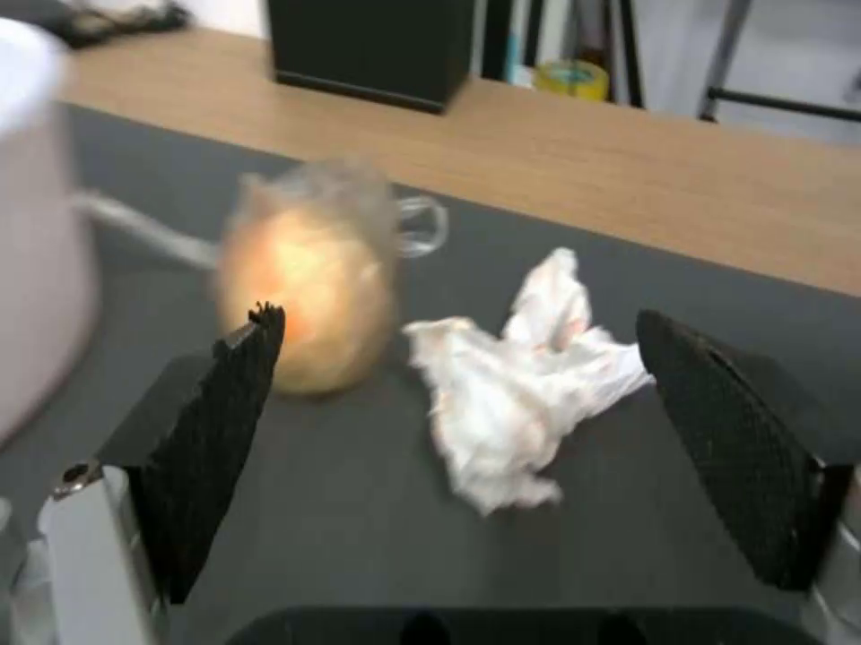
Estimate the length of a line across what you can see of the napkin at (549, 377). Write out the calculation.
Real size ≈ 8.1 cm
Edges: (433, 437), (619, 343)
Size in the image = √((619 - 433)² + (437 - 343)²) = 208 px
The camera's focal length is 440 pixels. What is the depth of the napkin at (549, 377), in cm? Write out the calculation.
Depth = focal length · real size / size in the image = 440 · 8.1 / 208 = 17.1 cm
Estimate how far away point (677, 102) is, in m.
2.387
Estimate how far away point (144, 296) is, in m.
0.221
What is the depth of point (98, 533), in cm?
6.1
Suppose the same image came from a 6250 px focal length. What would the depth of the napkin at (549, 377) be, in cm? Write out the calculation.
Depth = focal length · real size / size in the image = 6250 · 8.1 / 208 = 243.4 cm
